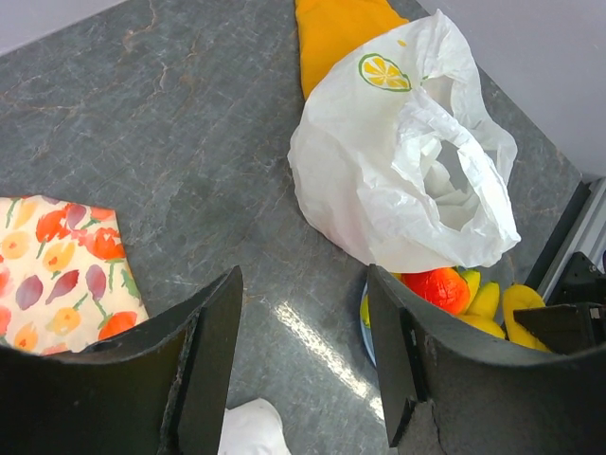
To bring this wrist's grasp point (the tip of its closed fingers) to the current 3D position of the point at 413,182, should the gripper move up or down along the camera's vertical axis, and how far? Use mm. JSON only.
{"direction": "up", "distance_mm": 56}

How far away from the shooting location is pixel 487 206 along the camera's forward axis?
0.252 m

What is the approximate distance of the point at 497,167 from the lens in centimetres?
41.2

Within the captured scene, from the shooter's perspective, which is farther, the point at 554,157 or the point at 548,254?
the point at 554,157

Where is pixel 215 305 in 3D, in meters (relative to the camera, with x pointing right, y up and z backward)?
(-0.027, -0.022, -0.107)

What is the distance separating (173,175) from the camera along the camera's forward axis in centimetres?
45.5

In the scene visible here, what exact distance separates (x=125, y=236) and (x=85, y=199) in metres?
0.061

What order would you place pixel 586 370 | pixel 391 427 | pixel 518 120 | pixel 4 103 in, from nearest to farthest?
pixel 586 370 < pixel 391 427 < pixel 4 103 < pixel 518 120

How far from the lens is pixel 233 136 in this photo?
496mm

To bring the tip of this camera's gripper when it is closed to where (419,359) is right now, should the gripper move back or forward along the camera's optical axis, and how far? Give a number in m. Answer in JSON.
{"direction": "back", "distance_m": 0.066}

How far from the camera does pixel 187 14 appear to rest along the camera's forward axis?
0.528 m

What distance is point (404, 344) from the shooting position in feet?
0.312

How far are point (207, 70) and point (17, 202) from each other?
11.23 inches

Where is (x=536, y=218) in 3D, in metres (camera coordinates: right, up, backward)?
(0.395, 0.018, -0.637)

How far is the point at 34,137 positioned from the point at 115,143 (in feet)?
0.270

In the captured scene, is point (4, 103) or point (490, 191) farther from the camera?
point (4, 103)

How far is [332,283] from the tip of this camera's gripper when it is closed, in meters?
0.338

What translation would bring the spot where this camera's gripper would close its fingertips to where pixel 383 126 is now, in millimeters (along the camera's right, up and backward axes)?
(68, 110, -182)

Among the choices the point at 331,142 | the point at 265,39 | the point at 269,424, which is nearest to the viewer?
the point at 331,142

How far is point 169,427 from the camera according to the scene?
73mm

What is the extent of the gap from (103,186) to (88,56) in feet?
0.581

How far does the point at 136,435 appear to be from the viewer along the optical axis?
6.4 centimetres

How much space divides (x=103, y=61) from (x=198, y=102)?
0.411ft

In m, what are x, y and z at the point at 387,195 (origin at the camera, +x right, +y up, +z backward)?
(0.067, 0.028, -0.316)

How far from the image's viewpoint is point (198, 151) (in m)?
0.474

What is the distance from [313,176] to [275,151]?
14.8cm

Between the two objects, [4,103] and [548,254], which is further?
[548,254]
